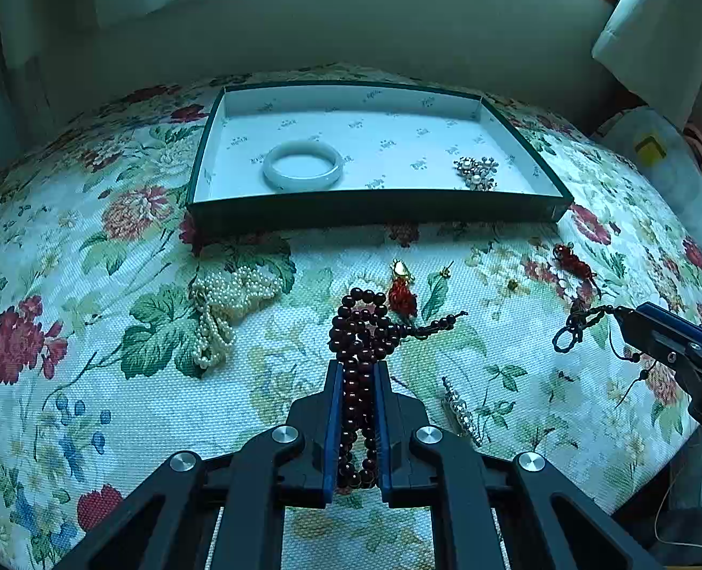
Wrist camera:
estimated 3D distance, the spot at pixel x=569, y=470 to the spot at pixel x=503, y=501: 0.15 m
camera range to the spot at pixel x=503, y=501: 0.06 m
the spot at pixel x=569, y=470 depth: 0.15 m
